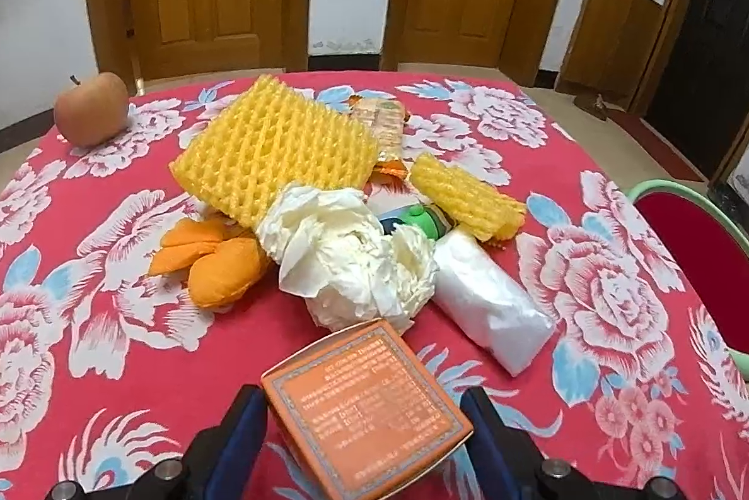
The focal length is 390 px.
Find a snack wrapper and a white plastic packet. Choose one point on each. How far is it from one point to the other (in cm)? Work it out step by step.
Snack wrapper: pixel (379, 121), depth: about 25.7 cm
White plastic packet: pixel (493, 297), depth: about 15.8 cm
Gap in the image plane: about 13.1 cm
Depth gap = 25.7 - 15.8 = 9.9 cm
Straight-line distance = sqrt(gap in the image plane^2 + depth gap^2) = sqrt(13.1^2 + 9.9^2) = 16.4 cm
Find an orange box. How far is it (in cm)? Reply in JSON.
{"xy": [367, 423], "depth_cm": 10.0}
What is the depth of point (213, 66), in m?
1.637
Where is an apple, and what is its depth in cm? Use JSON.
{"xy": [90, 109], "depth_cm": 22.8}
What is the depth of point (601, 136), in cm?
167.6
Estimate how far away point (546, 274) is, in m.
0.209
